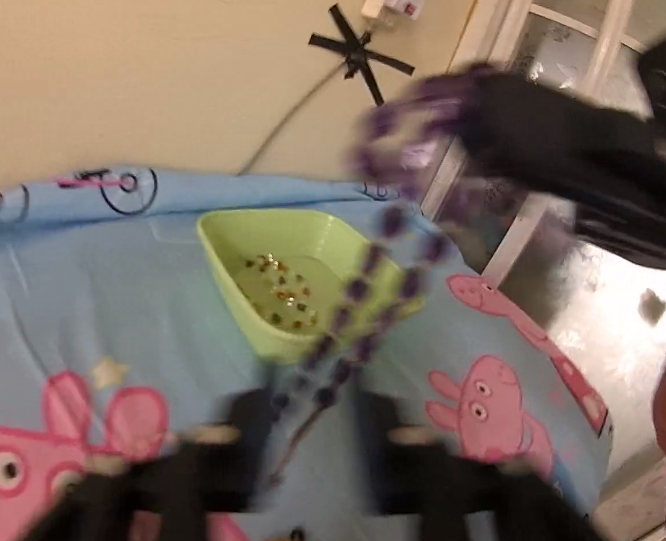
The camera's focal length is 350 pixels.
* **range delta the spot at pixel column 96, row 237 minus the spot at pixel column 329, row 489 (m):** 0.10
* **the spot at pixel column 262, row 224 camera range (m):** 0.36
* **depth of the spot at pixel column 54, row 344 (m):** 0.19
* **the spot at pixel column 274, row 142 to the spot at pixel column 95, row 81 dist (m):** 0.26
